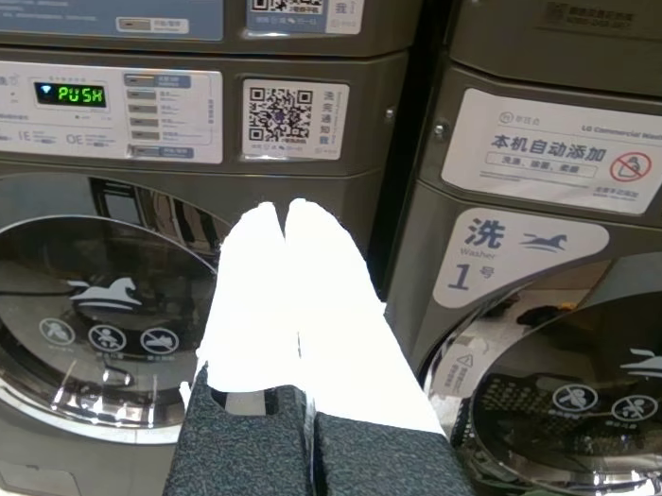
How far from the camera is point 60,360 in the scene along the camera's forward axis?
2.835 ft

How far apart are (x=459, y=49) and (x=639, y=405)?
0.566m

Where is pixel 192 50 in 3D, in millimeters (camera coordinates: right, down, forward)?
(-127, -179, 542)

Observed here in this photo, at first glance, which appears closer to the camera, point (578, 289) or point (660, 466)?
point (578, 289)

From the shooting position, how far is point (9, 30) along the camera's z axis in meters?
0.516

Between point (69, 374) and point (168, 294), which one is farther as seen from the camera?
point (69, 374)

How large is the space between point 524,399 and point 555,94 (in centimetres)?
44.8

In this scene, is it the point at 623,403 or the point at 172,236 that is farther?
the point at 623,403

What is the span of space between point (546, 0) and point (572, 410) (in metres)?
0.569

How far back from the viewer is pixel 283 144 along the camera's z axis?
0.621m

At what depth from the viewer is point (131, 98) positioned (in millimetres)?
570

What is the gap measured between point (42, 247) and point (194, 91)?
0.311 metres

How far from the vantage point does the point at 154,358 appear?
2.833 ft

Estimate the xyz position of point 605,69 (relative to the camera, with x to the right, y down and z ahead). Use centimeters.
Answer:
(22.0, -14.7, 54.4)

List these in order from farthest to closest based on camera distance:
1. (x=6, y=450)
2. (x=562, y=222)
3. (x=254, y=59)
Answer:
(x=6, y=450) > (x=562, y=222) > (x=254, y=59)

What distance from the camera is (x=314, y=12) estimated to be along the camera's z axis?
1.745ft

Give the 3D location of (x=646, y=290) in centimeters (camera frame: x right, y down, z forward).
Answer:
(33.1, 4.5, 72.0)

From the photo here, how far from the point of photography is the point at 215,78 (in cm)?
56.4

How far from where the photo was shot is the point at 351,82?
0.581 meters

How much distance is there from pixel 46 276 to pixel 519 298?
0.576m

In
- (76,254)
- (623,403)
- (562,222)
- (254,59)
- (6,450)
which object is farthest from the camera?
(6,450)

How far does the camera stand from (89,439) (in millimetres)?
991

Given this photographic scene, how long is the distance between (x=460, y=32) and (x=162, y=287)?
46.0 cm
